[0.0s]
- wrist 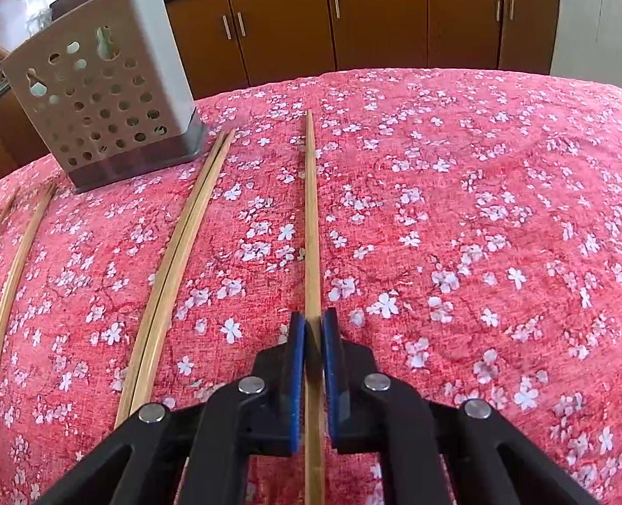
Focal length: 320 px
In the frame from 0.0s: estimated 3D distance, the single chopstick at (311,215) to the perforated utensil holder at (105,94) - 0.17 m
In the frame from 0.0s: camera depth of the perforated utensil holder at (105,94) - 0.17 m
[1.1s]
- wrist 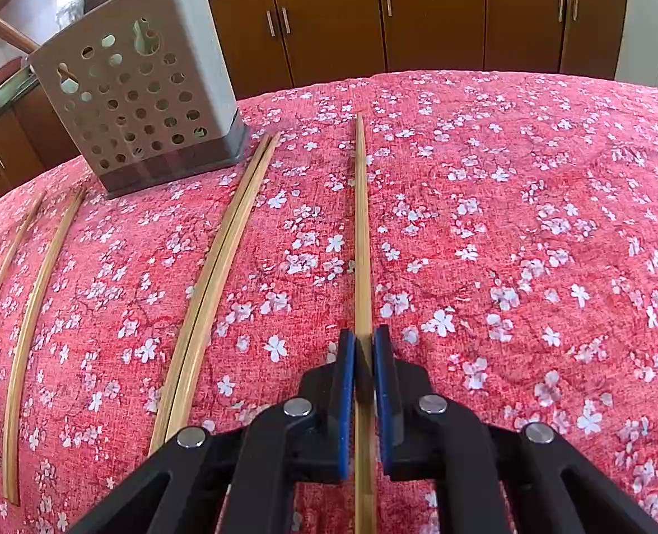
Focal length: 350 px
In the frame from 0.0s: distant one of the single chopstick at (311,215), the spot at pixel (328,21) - the spot at pixel (328,21)
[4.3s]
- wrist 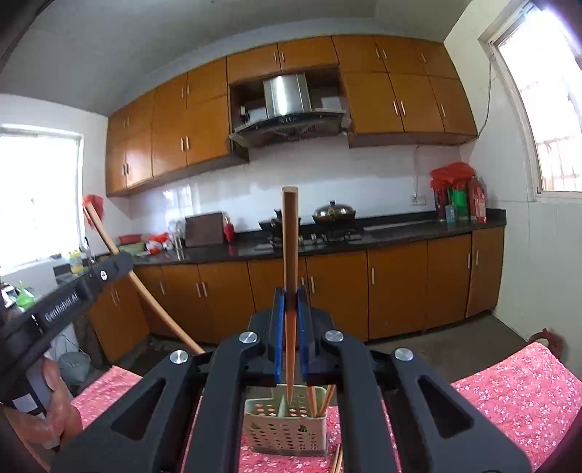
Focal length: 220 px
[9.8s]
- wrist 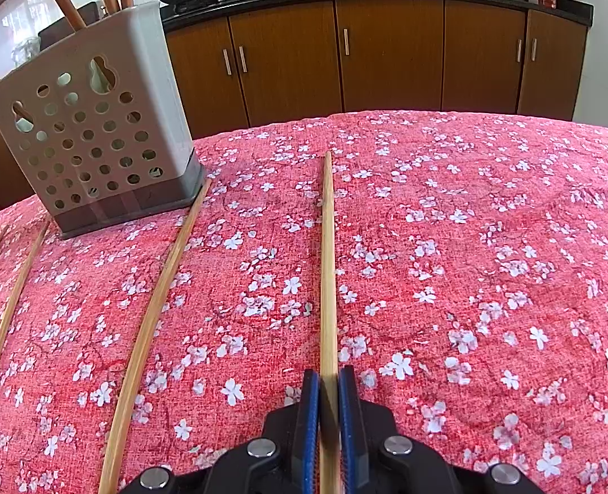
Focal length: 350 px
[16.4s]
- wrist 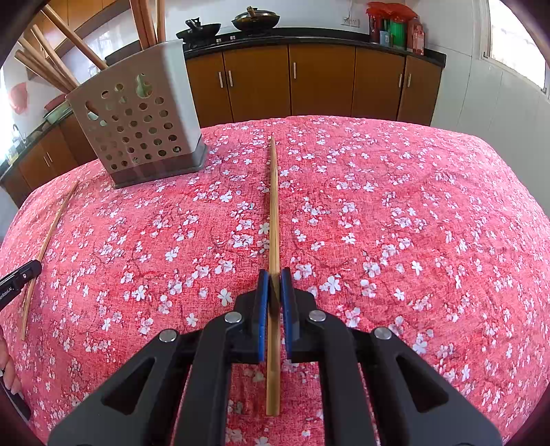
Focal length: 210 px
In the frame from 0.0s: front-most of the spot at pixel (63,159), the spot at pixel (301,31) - the spot at pixel (63,159)
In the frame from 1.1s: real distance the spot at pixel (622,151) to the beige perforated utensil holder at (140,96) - 0.34 m
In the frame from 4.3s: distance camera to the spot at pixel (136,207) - 2.21 m
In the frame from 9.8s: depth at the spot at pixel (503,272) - 0.15 m
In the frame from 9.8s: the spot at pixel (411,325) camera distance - 0.14 m
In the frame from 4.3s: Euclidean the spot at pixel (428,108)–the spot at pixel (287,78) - 1.14 m
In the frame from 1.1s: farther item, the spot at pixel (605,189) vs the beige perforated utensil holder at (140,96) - the beige perforated utensil holder at (140,96)
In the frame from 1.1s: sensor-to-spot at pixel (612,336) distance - 0.10 m
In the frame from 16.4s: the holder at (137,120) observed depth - 0.16 m
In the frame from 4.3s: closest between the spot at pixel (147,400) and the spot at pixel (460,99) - the spot at pixel (147,400)
